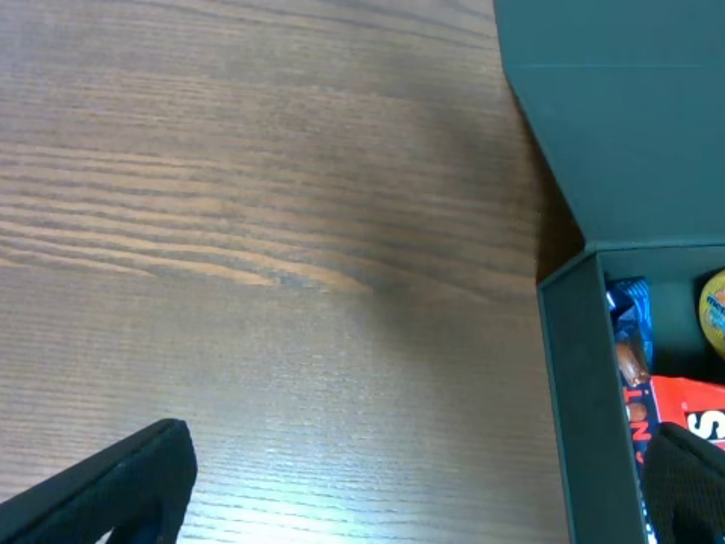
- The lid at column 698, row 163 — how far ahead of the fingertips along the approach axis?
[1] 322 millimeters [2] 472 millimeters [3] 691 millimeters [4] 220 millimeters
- 4
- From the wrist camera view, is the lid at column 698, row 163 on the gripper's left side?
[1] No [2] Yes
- 1
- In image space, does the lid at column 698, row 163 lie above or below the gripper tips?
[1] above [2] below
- 1
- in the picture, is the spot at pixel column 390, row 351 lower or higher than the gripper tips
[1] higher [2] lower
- 1
